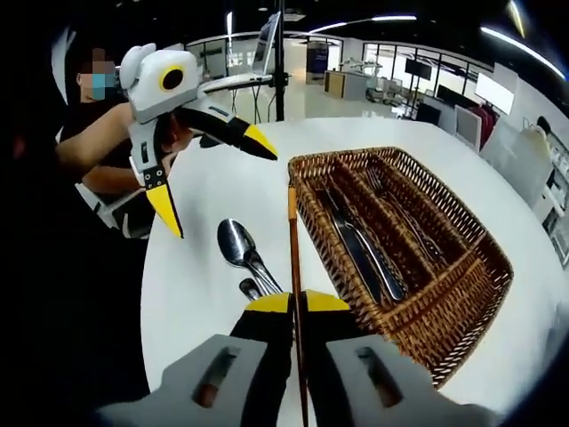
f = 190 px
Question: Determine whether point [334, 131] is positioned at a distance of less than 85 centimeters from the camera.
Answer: yes

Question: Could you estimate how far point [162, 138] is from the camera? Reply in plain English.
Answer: 16.8 centimeters or so.

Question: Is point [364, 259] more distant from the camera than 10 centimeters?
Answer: yes

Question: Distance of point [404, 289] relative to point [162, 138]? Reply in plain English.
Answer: Best guess: 33.5 centimeters.

